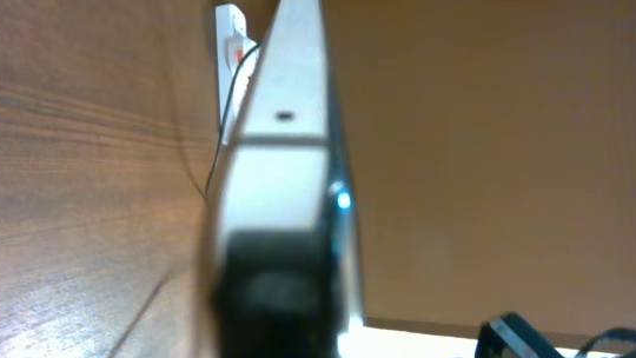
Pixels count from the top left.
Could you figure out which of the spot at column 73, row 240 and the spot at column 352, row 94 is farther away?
The spot at column 352, row 94
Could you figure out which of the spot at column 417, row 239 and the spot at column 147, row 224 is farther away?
The spot at column 417, row 239
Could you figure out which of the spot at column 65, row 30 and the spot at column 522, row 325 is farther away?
The spot at column 65, row 30
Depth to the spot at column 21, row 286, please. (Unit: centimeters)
~25.6 centimeters
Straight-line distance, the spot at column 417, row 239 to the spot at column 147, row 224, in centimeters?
~64.2 centimeters
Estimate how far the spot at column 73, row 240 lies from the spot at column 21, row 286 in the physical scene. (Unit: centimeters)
~5.1 centimeters
